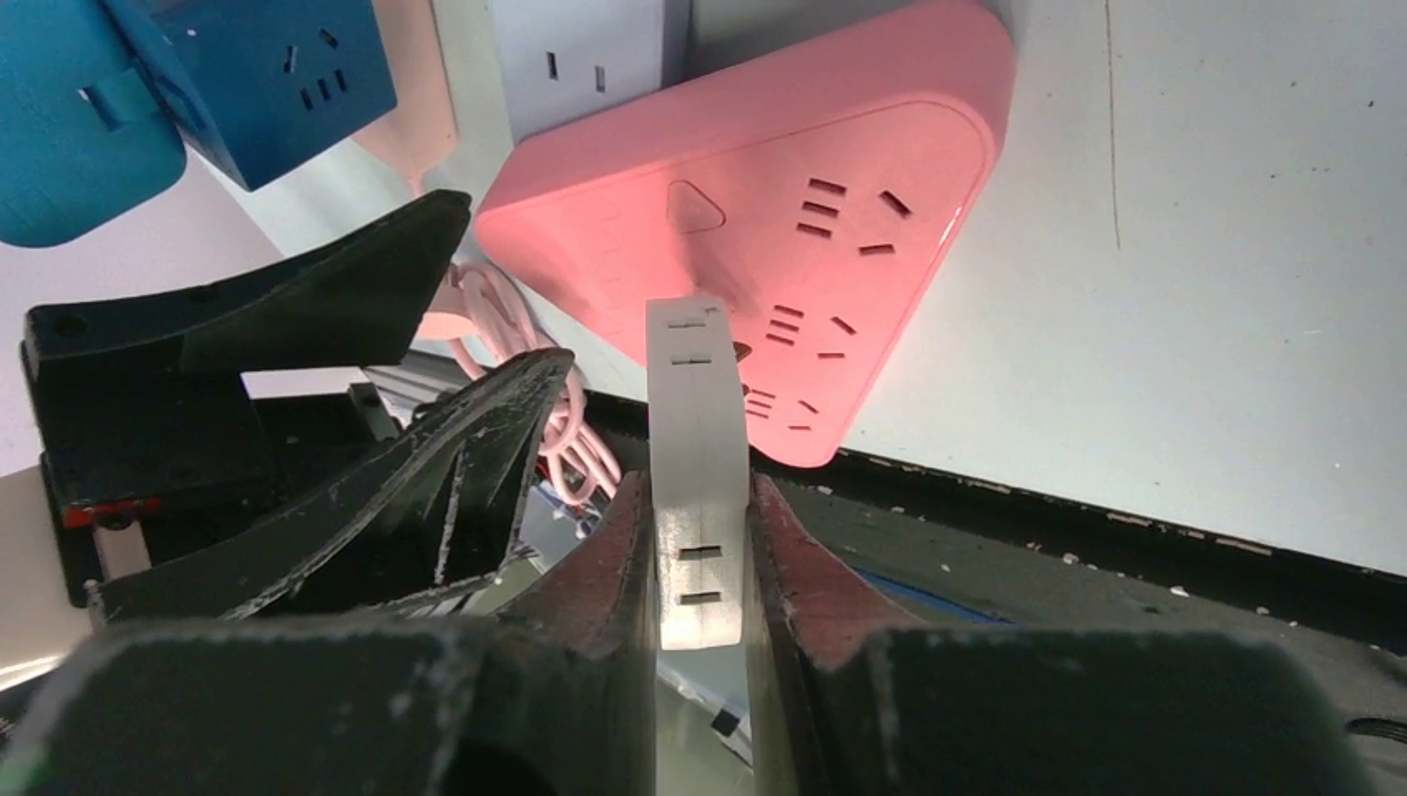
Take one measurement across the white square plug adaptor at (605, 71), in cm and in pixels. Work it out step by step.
Actual size ≈ 4.7 cm
Edge pixels: (501, 71), (682, 71)
Size in the image = 682 - 501 = 181 px
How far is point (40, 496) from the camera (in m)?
0.186
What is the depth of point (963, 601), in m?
0.305
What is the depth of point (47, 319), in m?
0.195
